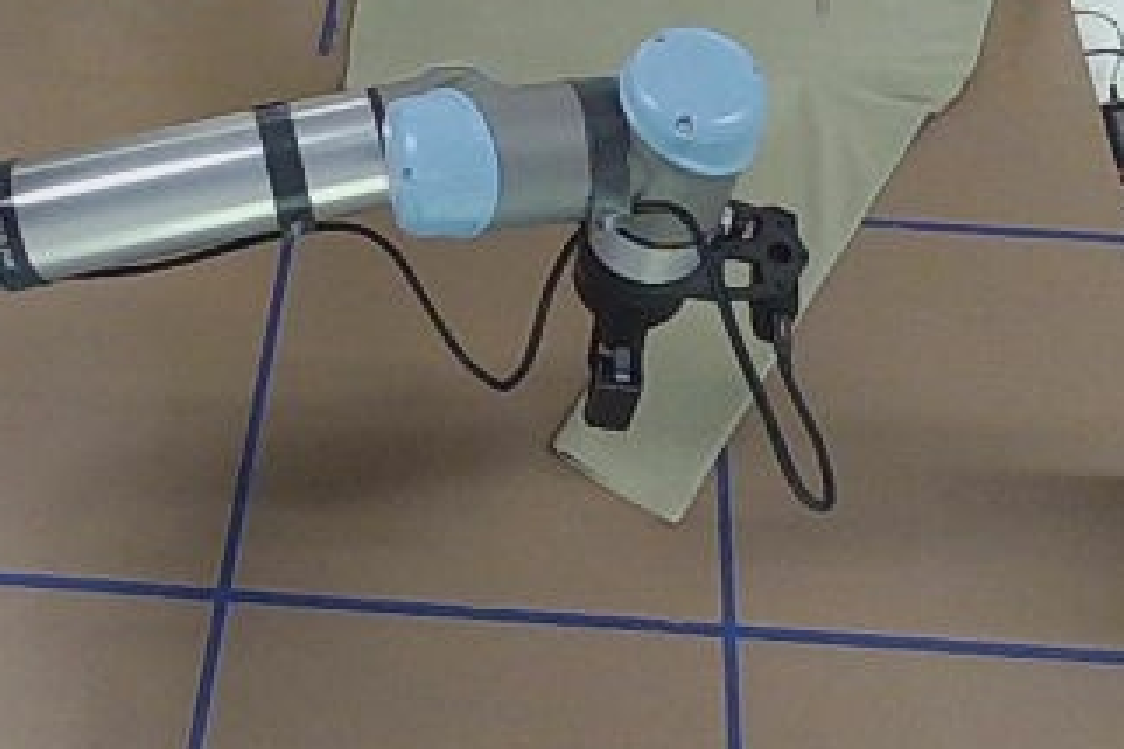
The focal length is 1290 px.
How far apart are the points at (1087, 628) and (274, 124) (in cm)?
74.0
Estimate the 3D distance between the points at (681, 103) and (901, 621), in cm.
56.8
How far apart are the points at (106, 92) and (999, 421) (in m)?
0.902
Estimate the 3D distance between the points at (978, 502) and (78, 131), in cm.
90.3
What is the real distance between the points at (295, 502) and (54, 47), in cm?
58.4
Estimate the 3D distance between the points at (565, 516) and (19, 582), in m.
0.439
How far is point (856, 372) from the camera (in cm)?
113.4
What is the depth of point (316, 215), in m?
0.778
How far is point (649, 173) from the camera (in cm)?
66.3
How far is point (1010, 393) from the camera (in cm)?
112.1
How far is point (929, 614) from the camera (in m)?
1.010
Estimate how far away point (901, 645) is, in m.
0.998
